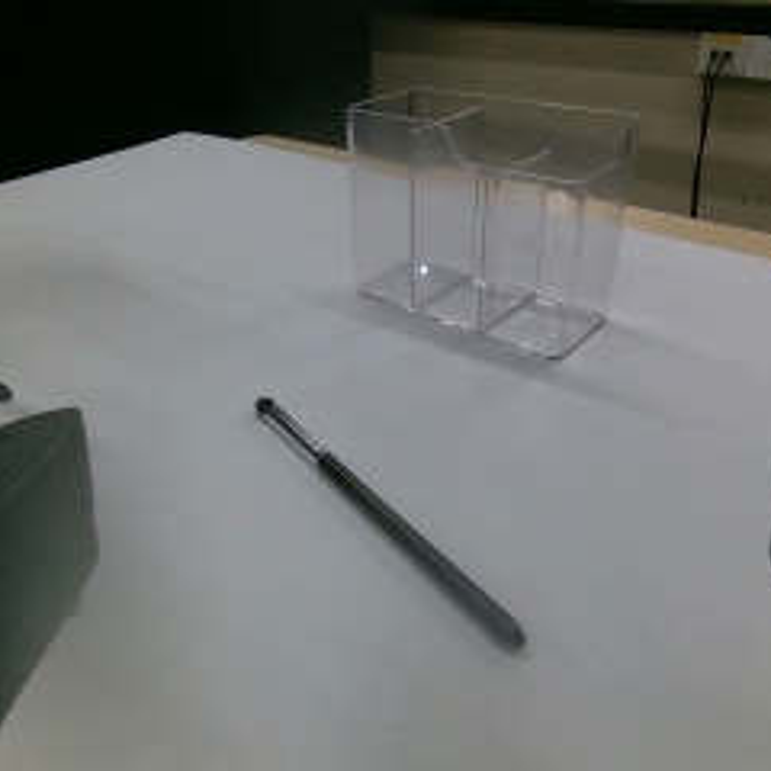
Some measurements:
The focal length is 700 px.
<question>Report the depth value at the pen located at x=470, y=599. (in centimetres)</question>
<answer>20.8 cm.</answer>
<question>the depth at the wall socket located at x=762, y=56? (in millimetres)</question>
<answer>1252 mm.</answer>
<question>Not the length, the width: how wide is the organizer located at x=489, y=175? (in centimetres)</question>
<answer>13.0 cm.</answer>
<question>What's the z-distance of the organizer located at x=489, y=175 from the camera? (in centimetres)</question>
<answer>30.1 cm.</answer>
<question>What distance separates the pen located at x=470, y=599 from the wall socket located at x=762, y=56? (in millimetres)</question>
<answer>1410 mm.</answer>
